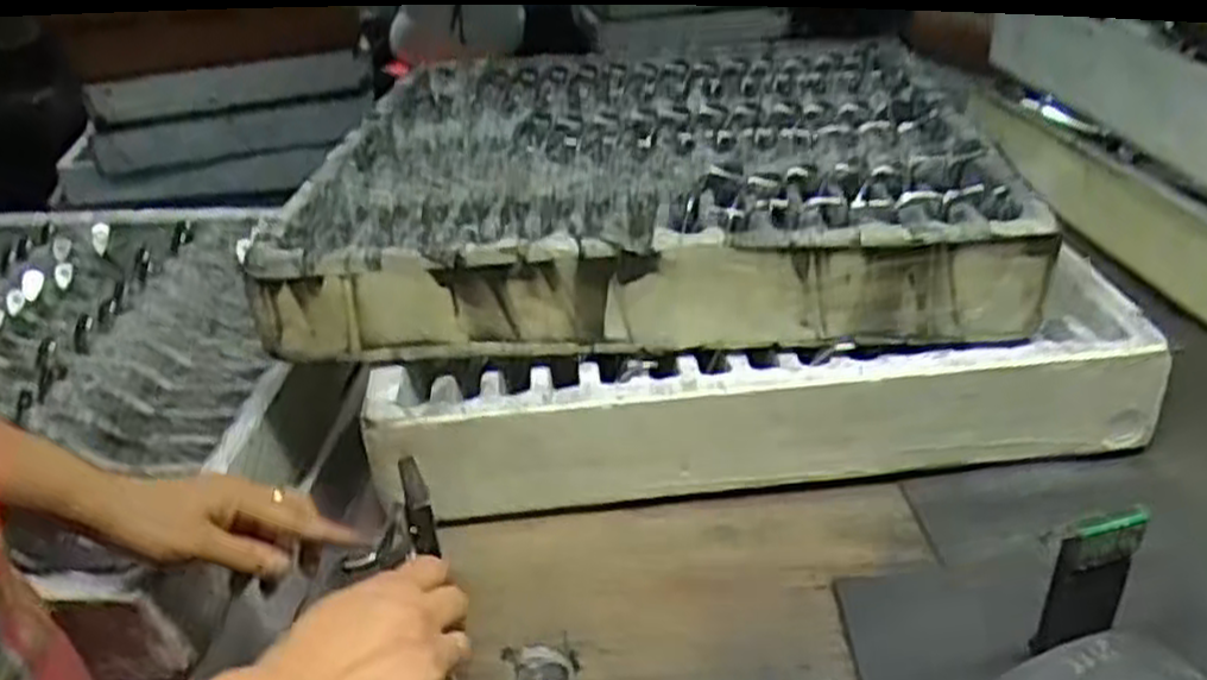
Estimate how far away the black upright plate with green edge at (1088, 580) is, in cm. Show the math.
Edge pixels: (1148, 508), (1031, 654)
Actual span ≈ 9.5 cm
Span in pixels = sqrt((1148 - 1031)^2 + (654 - 508)^2) = 187 px
Focal length ≈ 950 px
Distance = focal length * actual span / span in pixels = 950 * 9.5 / 187 = 48.3 cm
